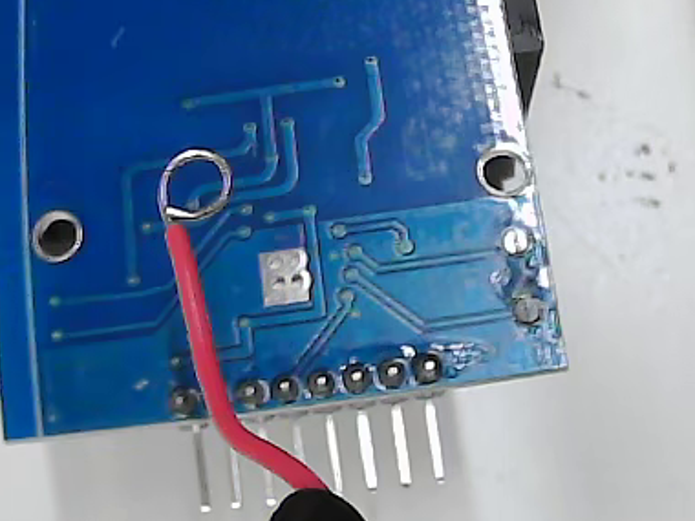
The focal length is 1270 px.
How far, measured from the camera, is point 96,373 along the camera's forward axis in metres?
0.19

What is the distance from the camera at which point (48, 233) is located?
0.20 meters

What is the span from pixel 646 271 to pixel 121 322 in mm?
125

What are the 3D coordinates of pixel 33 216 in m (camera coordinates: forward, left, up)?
(0.196, 0.051, 0.007)

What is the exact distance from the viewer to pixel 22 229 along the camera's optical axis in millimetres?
195

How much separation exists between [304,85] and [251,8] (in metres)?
0.02

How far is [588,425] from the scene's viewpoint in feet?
0.85

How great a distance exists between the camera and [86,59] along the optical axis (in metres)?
0.20

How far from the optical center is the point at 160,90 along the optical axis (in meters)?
0.20

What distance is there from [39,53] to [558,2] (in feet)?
0.43

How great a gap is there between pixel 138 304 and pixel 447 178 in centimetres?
5.2

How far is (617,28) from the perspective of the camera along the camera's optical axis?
0.925ft

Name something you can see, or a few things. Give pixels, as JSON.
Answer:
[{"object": "header pins", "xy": [337, 446]}]

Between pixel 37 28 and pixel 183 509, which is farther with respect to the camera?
pixel 183 509

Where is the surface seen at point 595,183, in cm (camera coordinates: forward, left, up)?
(27.2, -5.4, 1.7)

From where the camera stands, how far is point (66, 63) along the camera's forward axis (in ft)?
0.67

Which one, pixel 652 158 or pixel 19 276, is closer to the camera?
pixel 19 276
